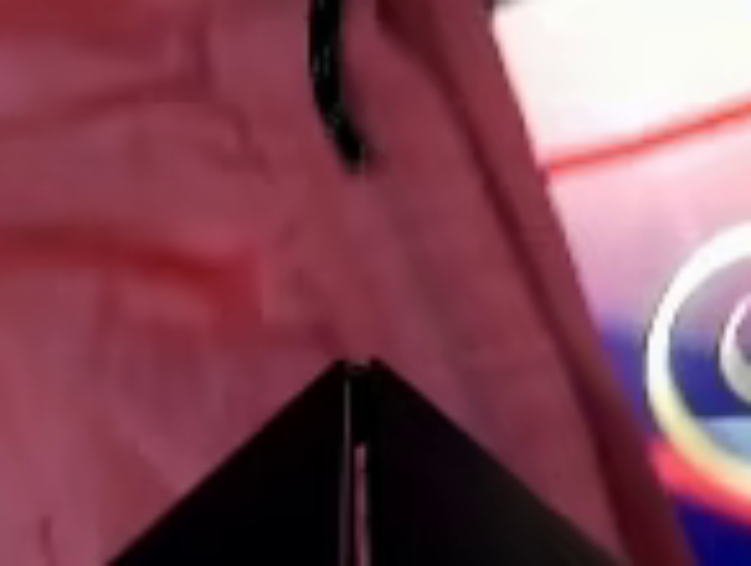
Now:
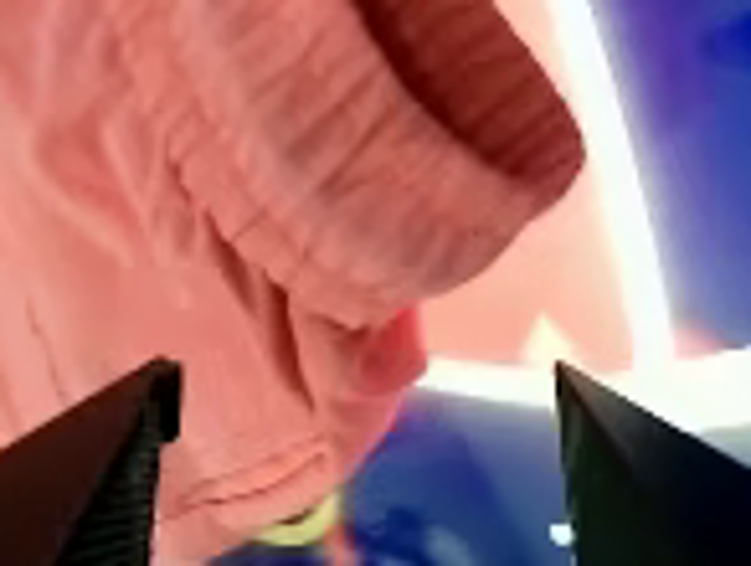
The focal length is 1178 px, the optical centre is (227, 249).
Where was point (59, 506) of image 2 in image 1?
on the gripper
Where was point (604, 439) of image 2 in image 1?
on the gripper
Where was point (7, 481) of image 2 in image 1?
on the gripper
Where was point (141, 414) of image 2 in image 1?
on the gripper
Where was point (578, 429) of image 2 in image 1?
on the gripper
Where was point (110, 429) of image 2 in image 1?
on the gripper
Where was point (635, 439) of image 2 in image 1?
on the gripper
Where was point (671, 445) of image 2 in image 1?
on the gripper
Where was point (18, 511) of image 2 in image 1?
on the gripper
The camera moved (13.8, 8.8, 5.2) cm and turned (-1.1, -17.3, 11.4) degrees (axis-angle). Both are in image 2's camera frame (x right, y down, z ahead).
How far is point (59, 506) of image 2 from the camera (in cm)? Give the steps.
In image 1: it moves with the camera, so can't triangulate
Depth by eye ≈ 12.1 cm
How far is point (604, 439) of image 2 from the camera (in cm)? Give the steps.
In image 1: it moves with the camera, so can't triangulate
Depth by eye ≈ 13.9 cm
